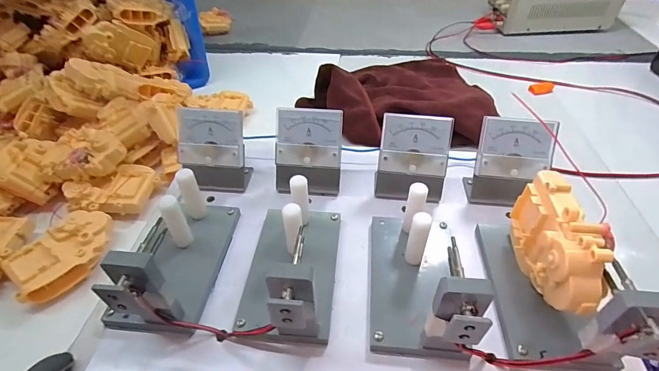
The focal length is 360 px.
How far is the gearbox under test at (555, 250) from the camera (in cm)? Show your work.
Endpoints: (561, 174), (561, 311)
Physical span ~ 9.7 cm
Span in the image = 311 - 174 = 137 px
Distance from the camera = focal length * physical span / span in the image = 360 * 9.7 / 137 = 25.5 cm
